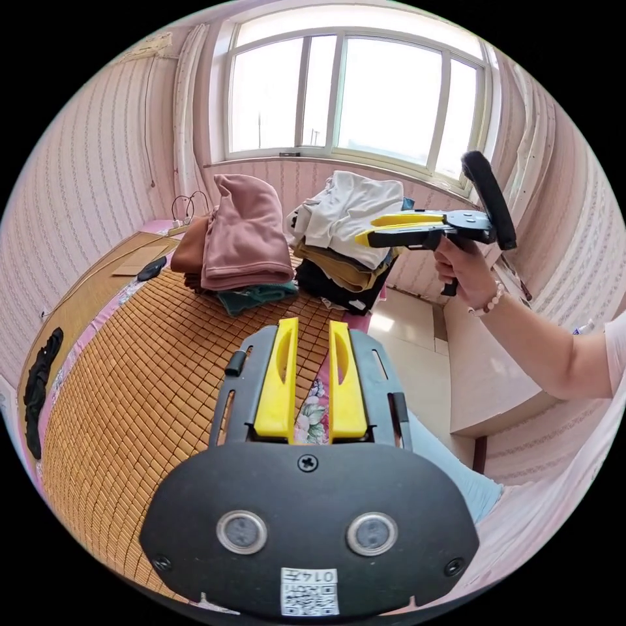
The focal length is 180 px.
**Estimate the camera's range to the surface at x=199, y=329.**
0.36 metres

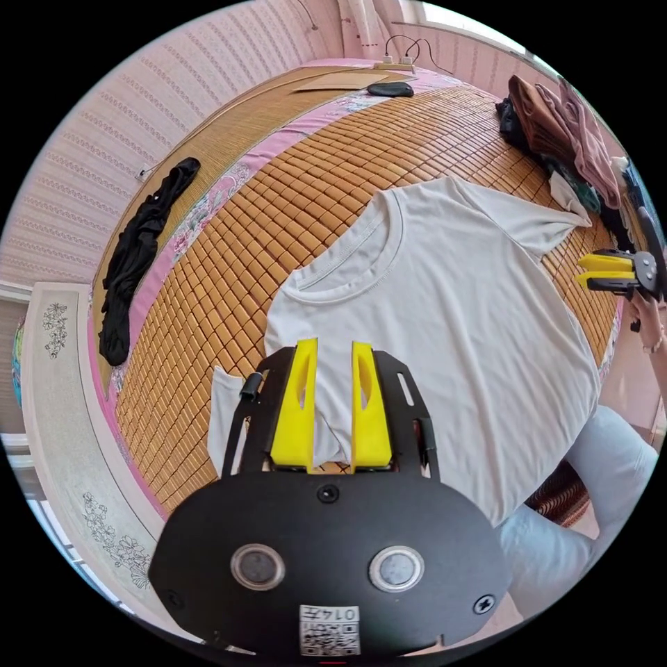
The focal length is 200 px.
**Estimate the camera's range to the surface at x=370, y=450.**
0.06 metres

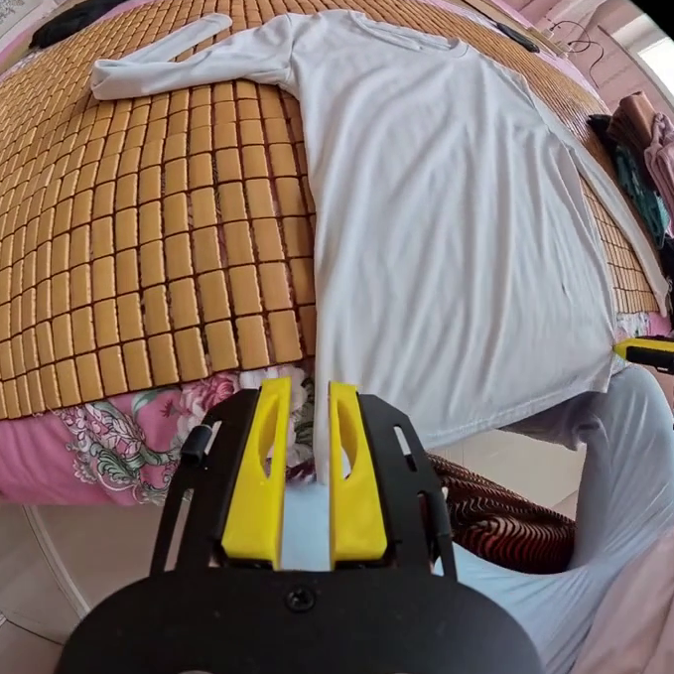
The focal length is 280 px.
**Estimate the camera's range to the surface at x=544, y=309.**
0.26 metres

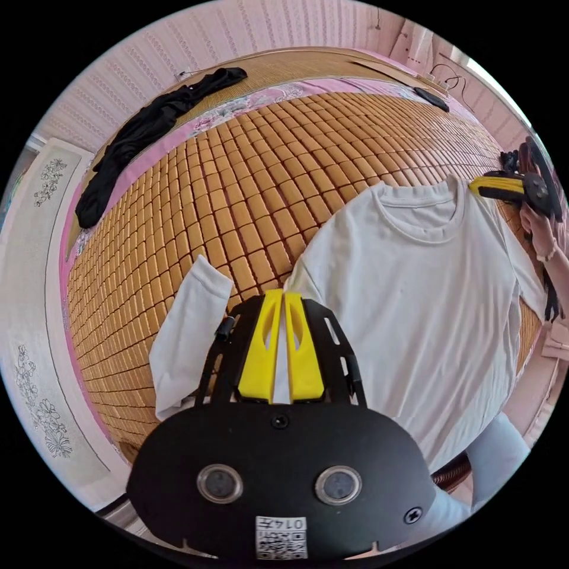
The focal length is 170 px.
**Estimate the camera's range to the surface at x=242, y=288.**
0.18 metres

